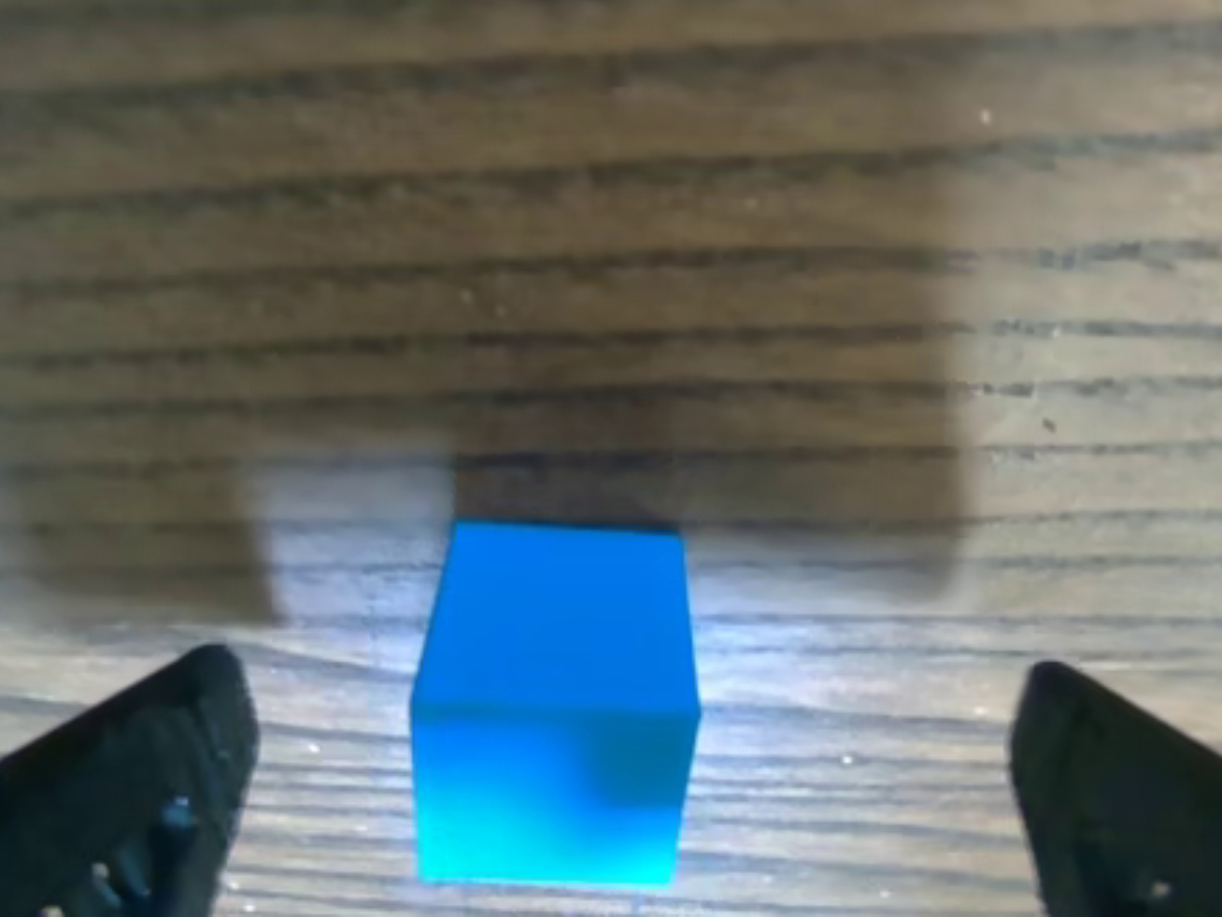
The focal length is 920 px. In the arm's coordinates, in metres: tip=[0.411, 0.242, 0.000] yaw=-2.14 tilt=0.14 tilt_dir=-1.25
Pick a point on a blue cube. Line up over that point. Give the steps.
Blue cube: at (561, 708)
Where the gripper would land: (635, 693)
Offset right in the image ≈ -0.006 m
Offset up in the image ≈ 0.010 m
Image right, in the arm's axes = (cos(yaw), sin(yaw)) = (cos(-2.14), sin(-2.14)) = (-0.539, -0.842)
Image up, in the arm's axes = (-sin(yaw), cos(yaw)) = (0.842, -0.539)
Move = offset right × image right + offset up × image up = -0.006 × (-0.539, -0.842) + 0.010 × (0.842, -0.539) = (0.012, 0.000) m
Target = tip + move = (0.411, 0.242) + (0.012, 0.000) = (0.423, 0.242) m
Distance to move = √(0.012² + 0.000²) = 0.012 m
Already lined up (within 0.02 m)? 0.012 < 0.02, so yes
